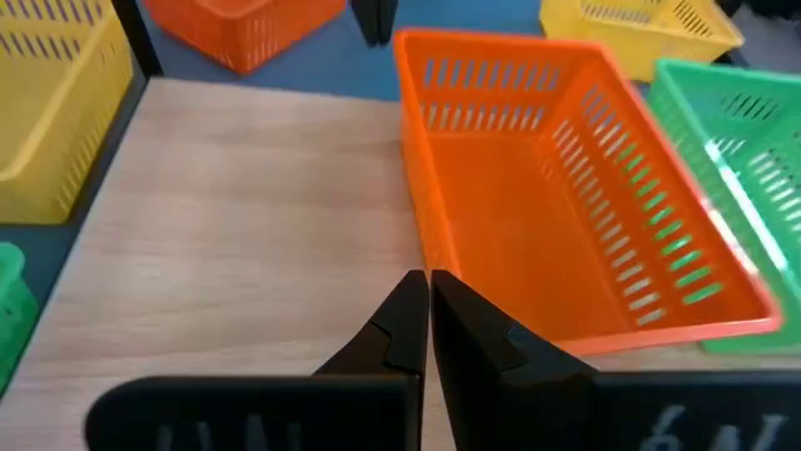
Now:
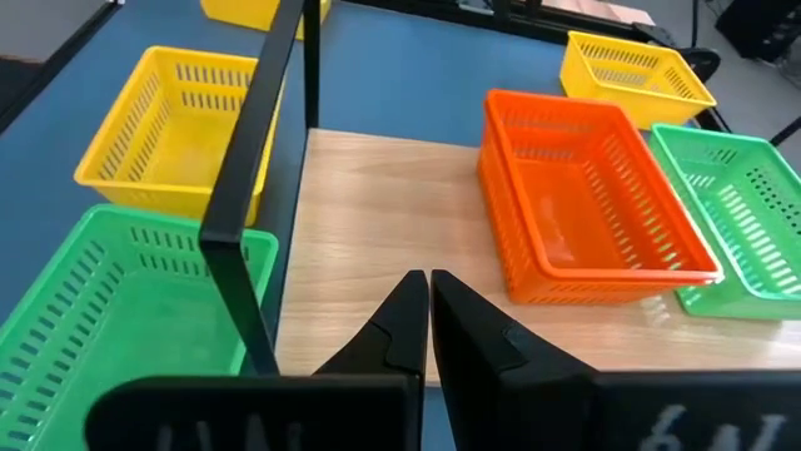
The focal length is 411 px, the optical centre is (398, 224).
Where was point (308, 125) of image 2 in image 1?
[147, 73]
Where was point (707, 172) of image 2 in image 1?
[735, 132]
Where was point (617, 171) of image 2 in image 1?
[603, 139]
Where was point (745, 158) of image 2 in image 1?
[790, 111]
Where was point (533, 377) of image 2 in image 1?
on the gripper
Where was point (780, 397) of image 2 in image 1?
on the gripper
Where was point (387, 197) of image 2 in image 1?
[253, 179]
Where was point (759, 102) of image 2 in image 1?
[772, 60]
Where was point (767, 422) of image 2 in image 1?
on the gripper
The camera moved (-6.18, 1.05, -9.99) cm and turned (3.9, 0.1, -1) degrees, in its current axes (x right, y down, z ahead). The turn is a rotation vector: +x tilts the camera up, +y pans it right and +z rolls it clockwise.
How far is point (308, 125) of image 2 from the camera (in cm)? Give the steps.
In image 1: (147, 73)
Lens distortion: small
Corrected for the turn = (147, 73) rotated by (-3.9, -0.1, 1) degrees = (154, 100)
Shift in x = 154 − 308 = -154 px
Pixels from centre = 154 − 398 = -244 px
Depth = (focal length × move right − pixels from centre × move ahead) / shift = (411 × (-6.18) − (-244) × (-9.99)) / (-154) = (-2539.98 − 2437.56) / (-154) = -4977.54 / (-154) = 32.3 cm
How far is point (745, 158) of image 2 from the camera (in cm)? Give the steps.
In image 1: (790, 111)
Lens distortion: small
Corrected for the turn = (790, 111) rotated by (-3.9, -0.1, 1) degrees = (784, 147)
Shift in x = 784 − 745 = 39 px
Pixels from centre = 784 − 398 = 386 px
Depth = (focal length × move right − pixels from centre × move ahead) / shift = (411 × (-6.18) − 386 × (-9.99)) / 39 = (-2539.98 − (-3856.14)) / 39 = 1316.16 / 39 = 33.7 cm
